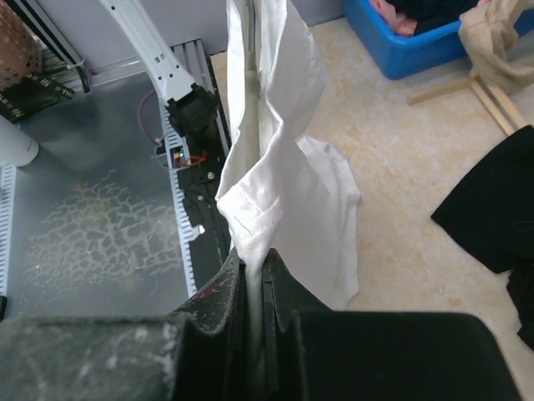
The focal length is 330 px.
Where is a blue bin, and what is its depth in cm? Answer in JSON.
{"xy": [401, 58], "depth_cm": 62.2}
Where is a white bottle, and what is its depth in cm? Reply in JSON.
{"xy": [19, 149], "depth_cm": 68.9}
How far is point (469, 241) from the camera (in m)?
0.53
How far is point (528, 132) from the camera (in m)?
0.56
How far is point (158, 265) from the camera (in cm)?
58.8
